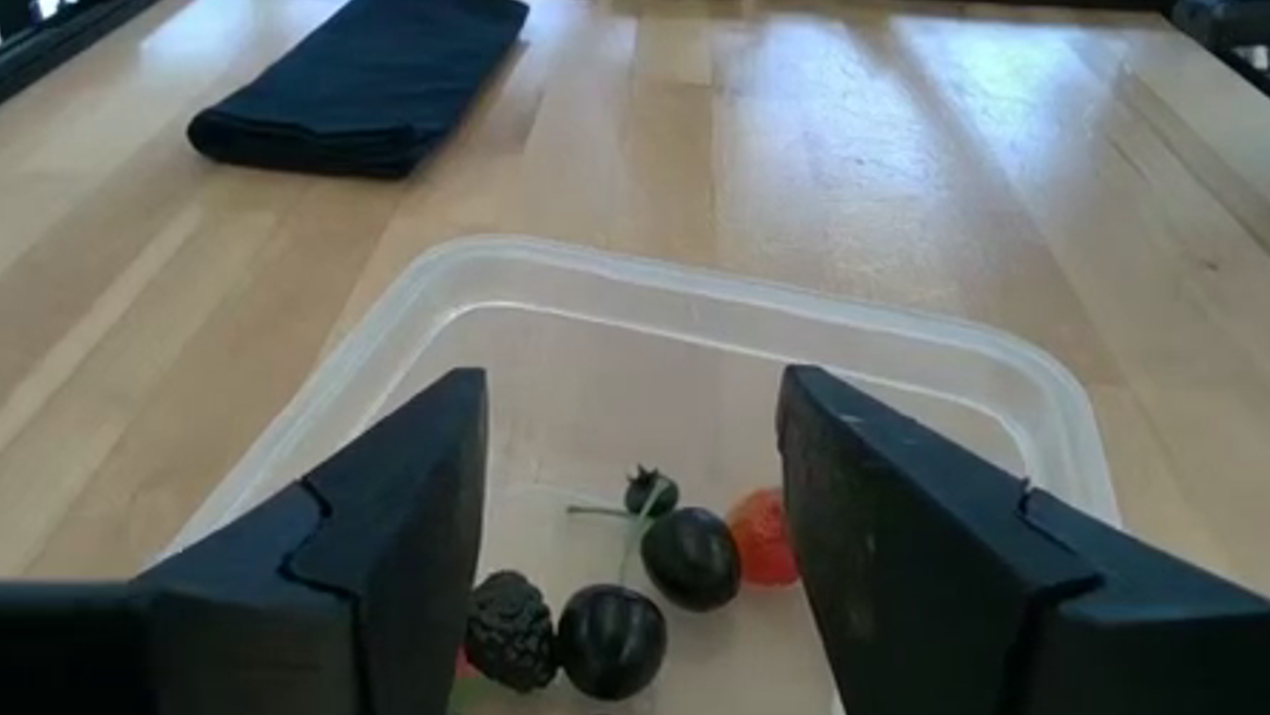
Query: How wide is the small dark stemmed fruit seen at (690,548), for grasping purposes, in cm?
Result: 2.3 cm
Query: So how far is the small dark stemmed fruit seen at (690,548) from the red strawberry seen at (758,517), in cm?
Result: 2.4 cm
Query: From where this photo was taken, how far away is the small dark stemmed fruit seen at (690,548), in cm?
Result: 23.8 cm
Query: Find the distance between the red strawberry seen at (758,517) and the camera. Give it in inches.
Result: 9.9 in
